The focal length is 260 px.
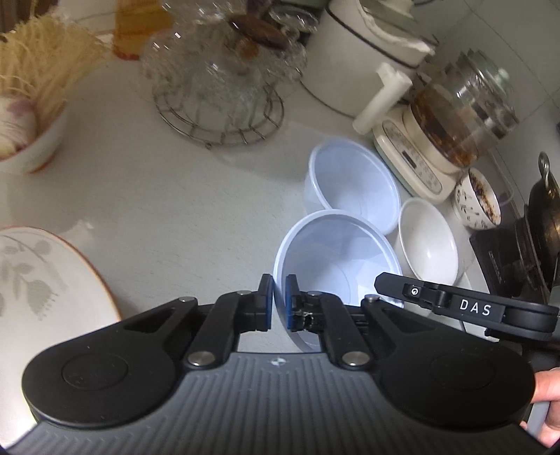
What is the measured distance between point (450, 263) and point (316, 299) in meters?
0.276

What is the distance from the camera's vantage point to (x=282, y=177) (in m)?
0.292

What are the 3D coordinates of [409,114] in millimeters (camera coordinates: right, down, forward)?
(222, -179, 384)

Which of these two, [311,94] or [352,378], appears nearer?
[352,378]

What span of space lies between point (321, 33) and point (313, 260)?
0.325 m

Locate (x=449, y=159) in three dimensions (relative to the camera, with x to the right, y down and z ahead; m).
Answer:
(0.277, -0.098, 0.355)

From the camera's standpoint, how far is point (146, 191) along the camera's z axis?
22.7 cm

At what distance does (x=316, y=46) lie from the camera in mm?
329

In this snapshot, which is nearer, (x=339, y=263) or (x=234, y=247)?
(x=339, y=263)

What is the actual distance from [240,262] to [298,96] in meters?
0.273

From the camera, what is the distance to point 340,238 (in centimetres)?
19.9

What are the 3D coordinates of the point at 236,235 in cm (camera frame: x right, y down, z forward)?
(-4.0, 1.5, 24.4)

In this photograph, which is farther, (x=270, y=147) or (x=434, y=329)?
(x=270, y=147)

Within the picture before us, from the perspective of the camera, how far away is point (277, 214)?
27.1 cm

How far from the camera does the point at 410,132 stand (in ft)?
1.253

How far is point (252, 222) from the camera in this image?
10.10 inches

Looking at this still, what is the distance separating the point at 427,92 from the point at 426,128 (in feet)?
0.210

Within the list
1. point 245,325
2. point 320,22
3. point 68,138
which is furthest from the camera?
point 320,22

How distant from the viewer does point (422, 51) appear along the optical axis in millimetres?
255

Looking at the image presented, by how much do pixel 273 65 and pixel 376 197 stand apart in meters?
0.192

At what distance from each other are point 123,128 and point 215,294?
20.5 cm

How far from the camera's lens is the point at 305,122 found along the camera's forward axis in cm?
34.8

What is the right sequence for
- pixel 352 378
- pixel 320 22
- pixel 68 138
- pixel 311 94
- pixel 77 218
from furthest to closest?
pixel 311 94 > pixel 320 22 > pixel 68 138 > pixel 77 218 > pixel 352 378
